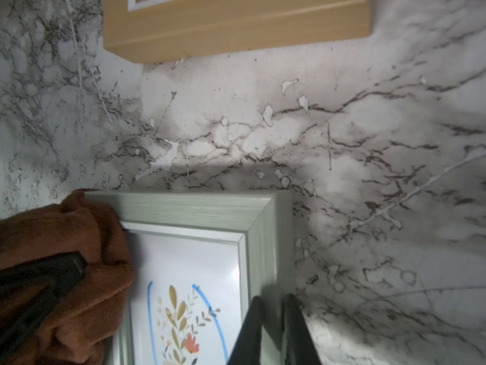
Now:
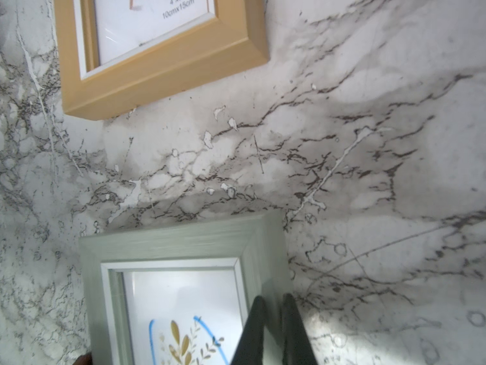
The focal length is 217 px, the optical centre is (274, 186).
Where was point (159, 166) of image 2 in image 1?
[203, 133]
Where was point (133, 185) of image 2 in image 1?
[169, 146]
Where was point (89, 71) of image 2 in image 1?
[139, 2]
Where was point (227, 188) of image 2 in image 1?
[282, 176]
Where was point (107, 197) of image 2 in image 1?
[137, 152]
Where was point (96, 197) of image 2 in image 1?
[124, 149]
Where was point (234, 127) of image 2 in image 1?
[304, 107]
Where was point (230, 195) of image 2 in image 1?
[284, 184]
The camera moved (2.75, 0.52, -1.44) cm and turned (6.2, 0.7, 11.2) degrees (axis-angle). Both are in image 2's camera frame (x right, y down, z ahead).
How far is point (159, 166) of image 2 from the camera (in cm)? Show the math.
In image 1: (203, 133)
Lens distortion: small
Without the rotation = (203, 133) rotated by (-6.2, -0.7, -11.2) degrees = (195, 172)
Disparity in x = 195 - 159 = 36 px
Pixels from centre = 195 - 274 = -79 px
Depth = (focal length × move right - pixels from centre × move ahead) / disparity = (217 × 2.75 - (-79) × (-1.44)) / 36 = (596.75 - 113.76) / 36 = 482.99 / 36 = 13.4 cm
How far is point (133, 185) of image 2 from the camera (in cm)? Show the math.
In image 1: (169, 146)
Lens distortion: small
Without the rotation = (169, 146) rotated by (-6.2, -0.7, -11.2) degrees = (163, 191)
Disparity in x = 163 - 133 = 30 px
Pixels from centre = 163 - 274 = -111 px
Depth = (focal length × move right - pixels from centre × move ahead) / disparity = (217 × 2.75 - (-111) × (-1.44)) / 30 = (596.75 - 159.84) / 30 = 436.91 / 30 = 14.6 cm
